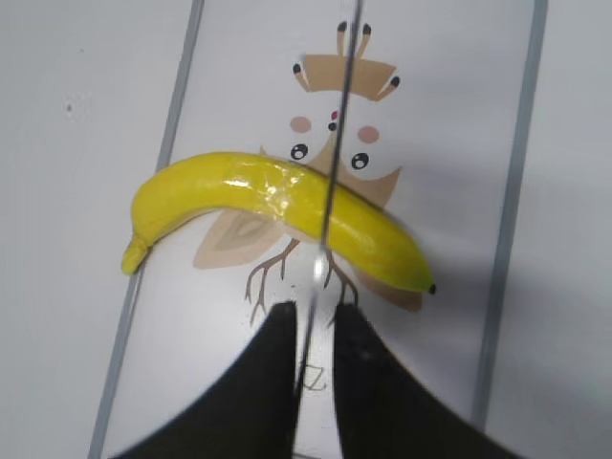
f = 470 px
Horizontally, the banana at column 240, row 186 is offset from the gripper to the left.
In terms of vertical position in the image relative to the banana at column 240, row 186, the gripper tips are further down.
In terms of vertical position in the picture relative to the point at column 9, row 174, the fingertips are further down.
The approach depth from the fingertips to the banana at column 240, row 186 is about 14.4 centimeters.
